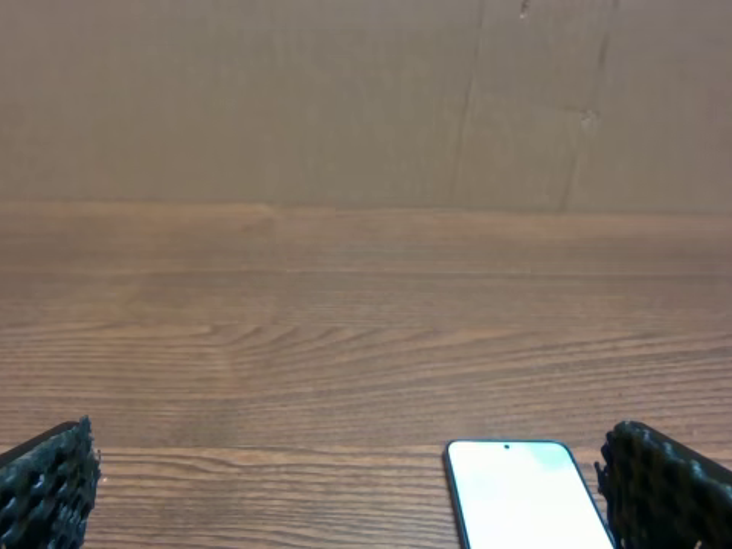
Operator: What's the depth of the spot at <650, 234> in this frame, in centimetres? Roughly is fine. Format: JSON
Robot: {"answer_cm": 60}
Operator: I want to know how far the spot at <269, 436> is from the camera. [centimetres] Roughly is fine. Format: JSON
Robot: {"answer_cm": 30}
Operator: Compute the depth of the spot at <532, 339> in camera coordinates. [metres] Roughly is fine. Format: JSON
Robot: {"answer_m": 0.41}
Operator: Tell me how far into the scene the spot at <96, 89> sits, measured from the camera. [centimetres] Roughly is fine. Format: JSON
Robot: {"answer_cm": 53}
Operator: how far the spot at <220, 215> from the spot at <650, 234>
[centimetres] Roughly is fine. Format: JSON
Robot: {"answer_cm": 51}
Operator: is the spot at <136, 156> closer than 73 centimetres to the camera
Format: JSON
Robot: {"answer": true}
